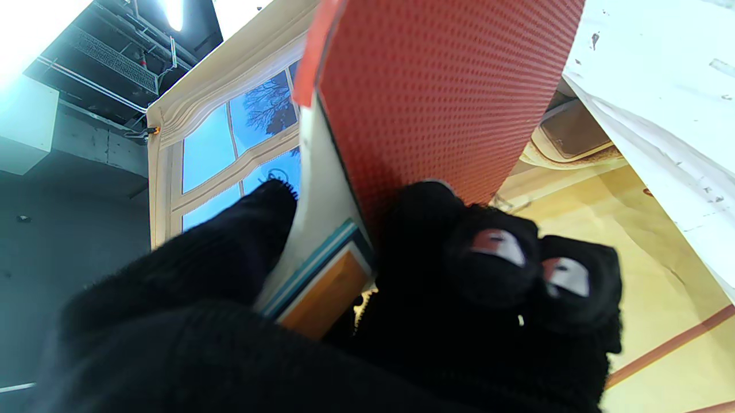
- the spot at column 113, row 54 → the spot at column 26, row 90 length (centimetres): 86
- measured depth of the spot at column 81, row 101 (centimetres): 244
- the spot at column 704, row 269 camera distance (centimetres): 40
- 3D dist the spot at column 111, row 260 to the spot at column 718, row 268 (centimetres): 323
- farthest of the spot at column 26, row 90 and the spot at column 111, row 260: spot at column 111, row 260
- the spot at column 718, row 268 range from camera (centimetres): 34
